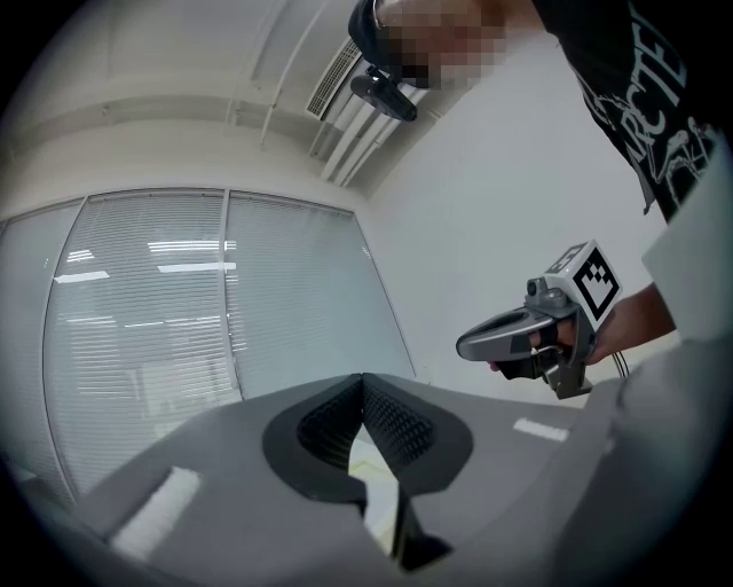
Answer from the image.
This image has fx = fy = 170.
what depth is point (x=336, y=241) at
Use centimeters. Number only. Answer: 128.4
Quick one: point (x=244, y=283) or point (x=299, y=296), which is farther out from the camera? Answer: point (x=299, y=296)
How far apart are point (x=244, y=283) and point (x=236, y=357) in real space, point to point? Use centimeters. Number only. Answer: 36.3
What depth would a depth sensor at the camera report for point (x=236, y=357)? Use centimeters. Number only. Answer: 62.9
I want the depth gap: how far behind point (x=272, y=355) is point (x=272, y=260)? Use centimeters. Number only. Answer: 18.1
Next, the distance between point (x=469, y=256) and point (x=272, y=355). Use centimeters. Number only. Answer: 127.0
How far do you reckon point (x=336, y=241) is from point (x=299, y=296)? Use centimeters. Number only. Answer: 56.1
